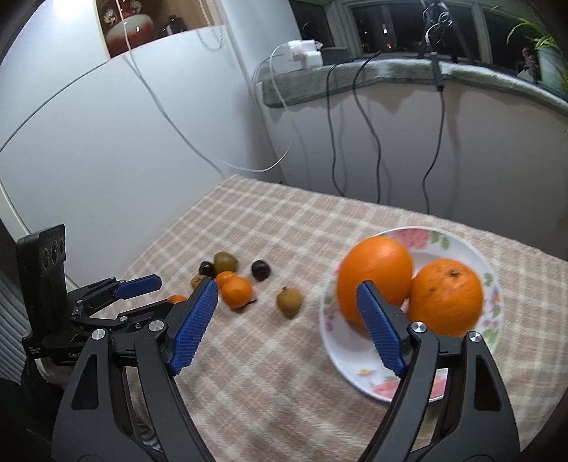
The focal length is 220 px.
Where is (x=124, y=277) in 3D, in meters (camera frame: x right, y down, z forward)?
(-0.331, 0.108, 0.349)

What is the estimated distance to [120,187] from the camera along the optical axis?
0.336 m

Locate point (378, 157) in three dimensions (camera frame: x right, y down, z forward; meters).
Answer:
(0.202, -0.145, 0.429)

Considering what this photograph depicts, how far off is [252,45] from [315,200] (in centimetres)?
48.3

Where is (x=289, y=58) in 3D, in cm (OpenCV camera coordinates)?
(0.9, -38.4, 40.2)

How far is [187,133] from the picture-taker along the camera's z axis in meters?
0.420

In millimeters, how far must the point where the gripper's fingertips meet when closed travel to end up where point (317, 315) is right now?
104

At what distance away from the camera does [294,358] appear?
0.593 ft

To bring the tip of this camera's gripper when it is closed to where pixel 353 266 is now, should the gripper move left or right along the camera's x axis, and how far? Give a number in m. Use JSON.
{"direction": "right", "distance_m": 0.051}

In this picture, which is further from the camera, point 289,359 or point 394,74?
point 394,74

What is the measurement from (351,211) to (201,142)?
0.366 m

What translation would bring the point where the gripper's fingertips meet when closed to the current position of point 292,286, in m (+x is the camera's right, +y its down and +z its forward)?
(0.007, 0.036, 0.118)

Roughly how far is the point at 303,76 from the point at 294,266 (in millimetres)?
396

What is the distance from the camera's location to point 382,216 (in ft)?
0.936

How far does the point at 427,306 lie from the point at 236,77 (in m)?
0.600

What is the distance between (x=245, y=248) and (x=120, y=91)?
39.3cm

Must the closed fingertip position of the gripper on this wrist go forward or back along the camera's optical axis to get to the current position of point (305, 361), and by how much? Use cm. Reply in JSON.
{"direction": "forward", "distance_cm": 4.7}

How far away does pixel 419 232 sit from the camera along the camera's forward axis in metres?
0.207

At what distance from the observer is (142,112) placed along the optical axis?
0.324 meters

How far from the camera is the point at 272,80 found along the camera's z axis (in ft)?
1.448

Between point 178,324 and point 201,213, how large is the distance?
388mm

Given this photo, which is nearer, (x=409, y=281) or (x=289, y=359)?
(x=409, y=281)

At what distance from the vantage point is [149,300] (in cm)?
28.3

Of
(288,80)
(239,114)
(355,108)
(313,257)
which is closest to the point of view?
(313,257)

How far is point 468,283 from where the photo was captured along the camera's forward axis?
0.387 ft

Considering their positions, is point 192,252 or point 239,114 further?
point 239,114

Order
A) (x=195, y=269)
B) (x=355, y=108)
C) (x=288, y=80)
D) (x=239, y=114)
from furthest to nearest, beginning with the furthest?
1. (x=239, y=114)
2. (x=288, y=80)
3. (x=355, y=108)
4. (x=195, y=269)
